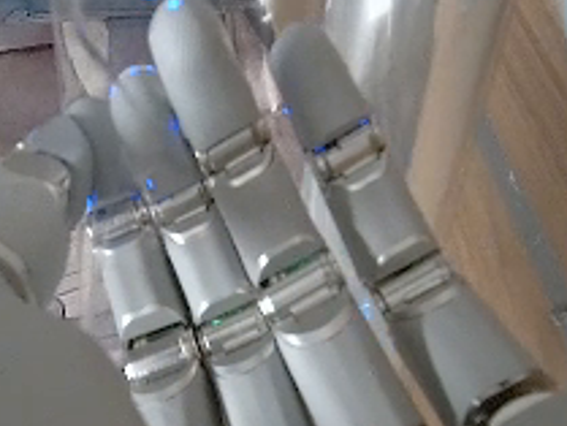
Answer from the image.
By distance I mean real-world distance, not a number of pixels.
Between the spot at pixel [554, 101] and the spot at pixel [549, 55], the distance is 2.0 cm.
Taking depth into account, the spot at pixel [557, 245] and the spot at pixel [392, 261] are 23.7 cm apart.
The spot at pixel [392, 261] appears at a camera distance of 11.5 cm.
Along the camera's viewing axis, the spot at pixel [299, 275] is 11.2 cm out.
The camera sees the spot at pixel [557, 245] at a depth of 32.4 cm.
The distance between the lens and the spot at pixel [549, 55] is 32.2 cm.
